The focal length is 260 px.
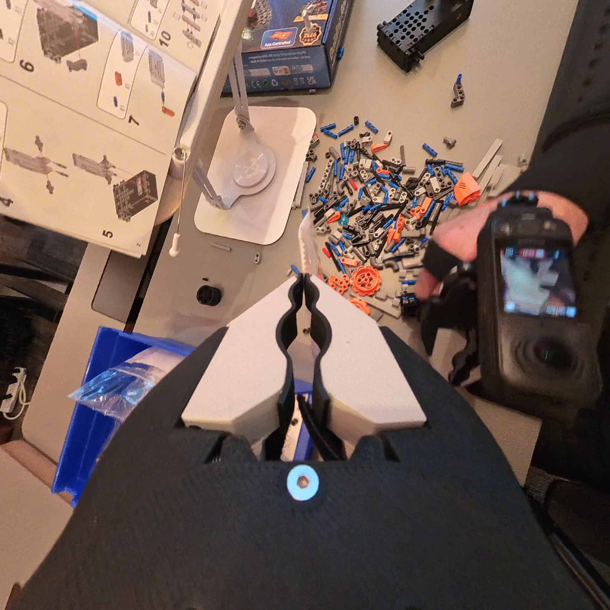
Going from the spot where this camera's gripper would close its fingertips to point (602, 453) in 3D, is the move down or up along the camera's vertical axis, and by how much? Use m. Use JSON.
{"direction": "down", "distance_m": 0.205}

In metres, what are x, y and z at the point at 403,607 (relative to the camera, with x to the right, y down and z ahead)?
(0.014, 0.043, 0.036)

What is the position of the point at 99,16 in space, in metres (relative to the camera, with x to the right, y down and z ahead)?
(-0.154, -0.217, 0.192)

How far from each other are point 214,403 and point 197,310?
37.8cm

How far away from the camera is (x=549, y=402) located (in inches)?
4.83

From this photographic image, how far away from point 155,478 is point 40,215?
264 mm

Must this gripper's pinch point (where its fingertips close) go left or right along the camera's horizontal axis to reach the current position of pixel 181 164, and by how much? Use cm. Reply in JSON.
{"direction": "left", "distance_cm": 11.2}

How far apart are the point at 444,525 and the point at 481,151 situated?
42.0 cm

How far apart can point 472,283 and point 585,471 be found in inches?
15.16

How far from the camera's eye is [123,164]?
216mm

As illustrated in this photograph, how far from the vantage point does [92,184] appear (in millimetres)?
214

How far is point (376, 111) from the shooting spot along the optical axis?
37.3cm

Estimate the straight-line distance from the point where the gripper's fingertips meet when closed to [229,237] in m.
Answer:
0.303

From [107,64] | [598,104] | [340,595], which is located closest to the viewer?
[340,595]

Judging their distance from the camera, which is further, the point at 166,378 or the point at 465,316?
the point at 465,316

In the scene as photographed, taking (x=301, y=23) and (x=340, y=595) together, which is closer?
(x=340, y=595)

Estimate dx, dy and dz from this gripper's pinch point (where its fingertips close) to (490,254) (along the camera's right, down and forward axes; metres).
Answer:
(0.114, -0.015, 0.006)

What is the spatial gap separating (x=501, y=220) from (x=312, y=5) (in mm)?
424

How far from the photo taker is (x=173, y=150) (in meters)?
0.226

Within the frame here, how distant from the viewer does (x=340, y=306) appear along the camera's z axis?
10.6 centimetres

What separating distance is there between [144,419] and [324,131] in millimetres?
442

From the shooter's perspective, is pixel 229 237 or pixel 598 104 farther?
pixel 229 237

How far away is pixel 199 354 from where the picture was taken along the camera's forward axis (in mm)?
83

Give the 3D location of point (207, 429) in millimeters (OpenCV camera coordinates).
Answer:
(-24, 30, 63)

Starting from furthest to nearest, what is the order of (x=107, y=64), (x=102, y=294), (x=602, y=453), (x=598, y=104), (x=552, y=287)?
(x=102, y=294)
(x=602, y=453)
(x=598, y=104)
(x=107, y=64)
(x=552, y=287)

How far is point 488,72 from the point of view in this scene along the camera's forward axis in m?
0.337

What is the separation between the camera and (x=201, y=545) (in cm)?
4.2
